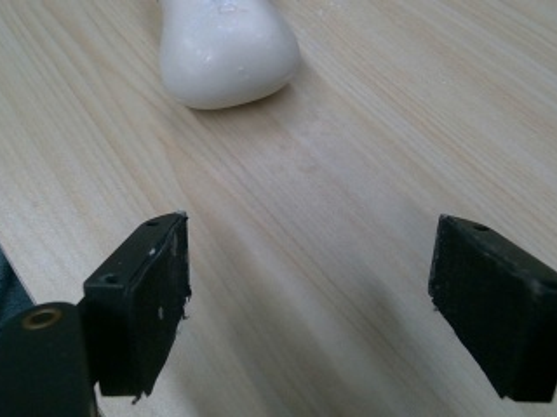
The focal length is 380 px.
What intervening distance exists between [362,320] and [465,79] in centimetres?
11.0

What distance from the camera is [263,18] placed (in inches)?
5.13

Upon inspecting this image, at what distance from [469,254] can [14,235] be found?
0.15 meters

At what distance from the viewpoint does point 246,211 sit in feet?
0.45

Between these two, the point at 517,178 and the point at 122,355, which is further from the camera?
the point at 517,178

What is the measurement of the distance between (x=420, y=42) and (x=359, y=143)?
0.196 ft

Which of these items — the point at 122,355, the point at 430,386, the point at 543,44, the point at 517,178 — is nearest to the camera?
the point at 122,355

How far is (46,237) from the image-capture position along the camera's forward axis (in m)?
0.13

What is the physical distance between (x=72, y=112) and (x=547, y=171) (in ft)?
0.62

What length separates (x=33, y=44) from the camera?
0.544 feet

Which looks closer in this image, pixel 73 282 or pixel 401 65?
pixel 73 282

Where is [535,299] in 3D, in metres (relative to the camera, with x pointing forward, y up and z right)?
(0.065, -0.016, 0.044)

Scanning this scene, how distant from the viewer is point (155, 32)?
16.8cm

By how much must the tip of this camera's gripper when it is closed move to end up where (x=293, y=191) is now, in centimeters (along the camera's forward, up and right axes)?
(2.8, 1.3, -0.2)

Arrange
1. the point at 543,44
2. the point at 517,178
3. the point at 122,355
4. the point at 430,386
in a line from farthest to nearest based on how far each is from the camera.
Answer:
the point at 543,44
the point at 517,178
the point at 430,386
the point at 122,355

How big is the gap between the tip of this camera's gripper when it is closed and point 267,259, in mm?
25

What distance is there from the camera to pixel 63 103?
154 mm

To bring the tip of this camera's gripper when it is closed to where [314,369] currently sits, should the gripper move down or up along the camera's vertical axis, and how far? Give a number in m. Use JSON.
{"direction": "down", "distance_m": 0.044}

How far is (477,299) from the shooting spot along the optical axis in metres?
0.08

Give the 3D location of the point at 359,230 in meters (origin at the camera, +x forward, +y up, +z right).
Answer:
(0.136, -0.008, 0.029)

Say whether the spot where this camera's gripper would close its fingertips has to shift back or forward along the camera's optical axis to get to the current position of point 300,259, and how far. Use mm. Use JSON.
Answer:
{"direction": "forward", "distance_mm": 19}

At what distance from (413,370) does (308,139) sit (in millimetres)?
89

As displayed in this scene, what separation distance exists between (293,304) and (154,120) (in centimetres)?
9.1

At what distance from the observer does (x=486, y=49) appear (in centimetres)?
16.5

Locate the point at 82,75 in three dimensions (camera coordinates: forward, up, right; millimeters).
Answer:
(159, 57, -84)

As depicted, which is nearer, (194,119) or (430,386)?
(430,386)

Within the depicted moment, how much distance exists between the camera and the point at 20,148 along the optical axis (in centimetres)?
14.7
